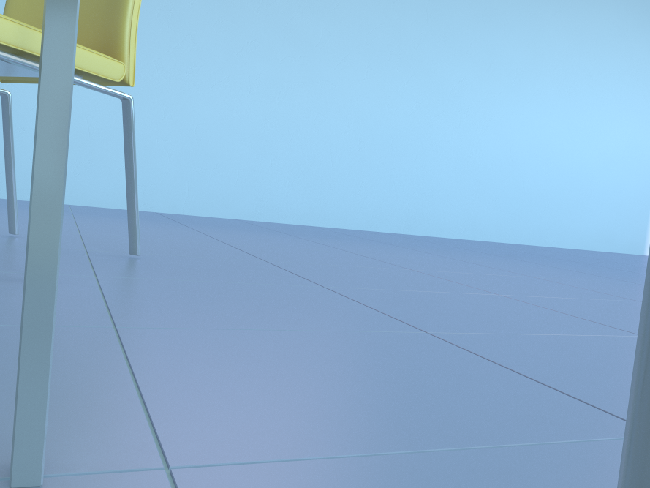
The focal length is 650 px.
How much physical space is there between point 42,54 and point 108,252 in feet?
3.58

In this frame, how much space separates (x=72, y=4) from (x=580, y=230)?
404 cm

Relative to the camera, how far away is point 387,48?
3437 millimetres

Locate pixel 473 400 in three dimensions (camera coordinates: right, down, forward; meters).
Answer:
(0.13, 0.14, 0.56)

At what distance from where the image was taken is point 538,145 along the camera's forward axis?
3816mm

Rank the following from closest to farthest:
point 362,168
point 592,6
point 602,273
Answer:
point 602,273 < point 362,168 < point 592,6

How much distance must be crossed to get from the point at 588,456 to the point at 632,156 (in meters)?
4.08

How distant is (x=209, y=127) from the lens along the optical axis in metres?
3.17

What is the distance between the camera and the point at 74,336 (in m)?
0.64

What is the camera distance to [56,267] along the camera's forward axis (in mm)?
320

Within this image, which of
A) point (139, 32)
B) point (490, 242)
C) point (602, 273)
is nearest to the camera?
point (602, 273)

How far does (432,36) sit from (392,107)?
1.49 feet

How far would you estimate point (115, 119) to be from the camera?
3.02 metres

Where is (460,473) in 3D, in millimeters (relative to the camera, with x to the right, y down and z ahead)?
(84, 142, 402)

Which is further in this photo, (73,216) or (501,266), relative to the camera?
(73,216)

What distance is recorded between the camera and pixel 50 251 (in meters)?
0.32

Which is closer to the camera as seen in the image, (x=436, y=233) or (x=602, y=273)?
(x=602, y=273)

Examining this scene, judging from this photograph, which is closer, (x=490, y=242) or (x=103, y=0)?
(x=103, y=0)

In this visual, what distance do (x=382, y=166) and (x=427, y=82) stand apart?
53 centimetres

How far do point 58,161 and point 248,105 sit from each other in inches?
118

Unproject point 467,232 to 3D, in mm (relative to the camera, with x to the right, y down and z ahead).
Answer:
(817, -67, 3716)

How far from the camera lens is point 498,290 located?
1.40 meters

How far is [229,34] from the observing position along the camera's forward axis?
316cm
